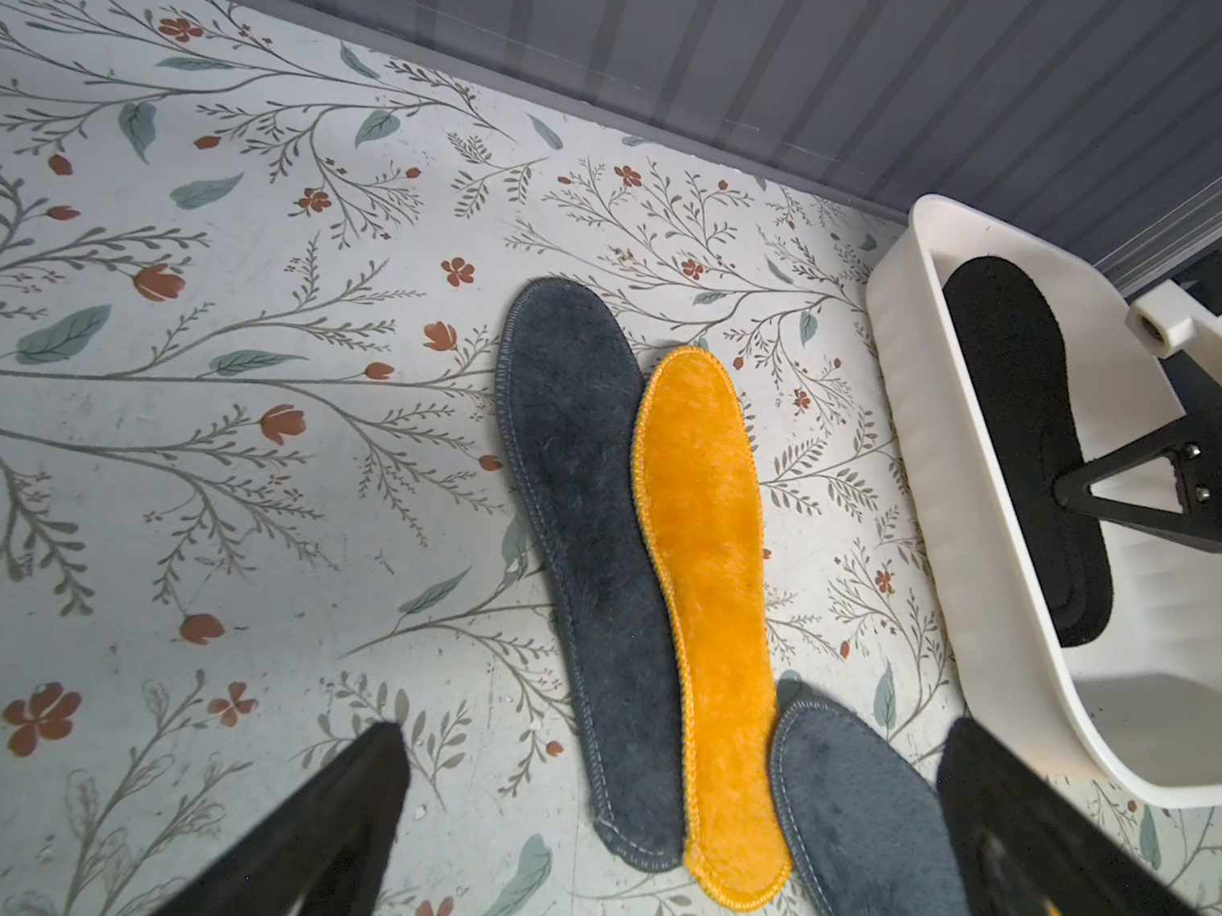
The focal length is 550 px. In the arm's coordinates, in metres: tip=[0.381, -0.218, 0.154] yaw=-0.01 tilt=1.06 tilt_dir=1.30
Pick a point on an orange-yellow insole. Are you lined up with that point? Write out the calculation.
Orange-yellow insole: pixel (695, 472)
Where the gripper would land if lowered straight down: (520, 769)
Gap right in the image ≈ 0.070 m
Gap up in the image ≈ 0.124 m
Image right, in the arm's axes = (cos(yaw), sin(yaw)) = (cos(-0.01), sin(-0.01)) = (1.000, -0.010)
Image up, in the arm's axes = (-sin(yaw), cos(yaw)) = (0.010, 1.000)
Move = gap right * image right + gap up * image up = 0.070 * (1.000, -0.010) + 0.124 * (0.010, 1.000) = (0.071, 0.123) m
New position = tip + move = (0.381, -0.218) + (0.071, 0.123) = (0.452, -0.095) m
Length of the move = sqrt(0.071^2 + 0.123^2) = 0.142 m
Lined up (within 0.02 m)? 0.142 >= 0.02, so no
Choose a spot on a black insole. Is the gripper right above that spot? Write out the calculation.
Black insole: pixel (1003, 317)
Where the gripper would land if lowered straight down: (520, 769)
Gap right in the image ≈ 0.318 m
Gap up in the image ≈ 0.282 m
Image right, in the arm's axes = (cos(yaw), sin(yaw)) = (cos(-0.01), sin(-0.01)) = (1.000, -0.010)
Image up, in the arm's axes = (-sin(yaw), cos(yaw)) = (0.010, 1.000)
Move = gap right * image right + gap up * image up = 0.318 * (1.000, -0.010) + 0.282 * (0.010, 1.000) = (0.321, 0.279) m
New position = tip + move = (0.381, -0.218) + (0.321, 0.279) = (0.702, 0.061) m
Length of the move = sqrt(0.321^2 + 0.279^2) = 0.425 m
Lined up (within 0.02 m)? 0.425 >= 0.02, so no
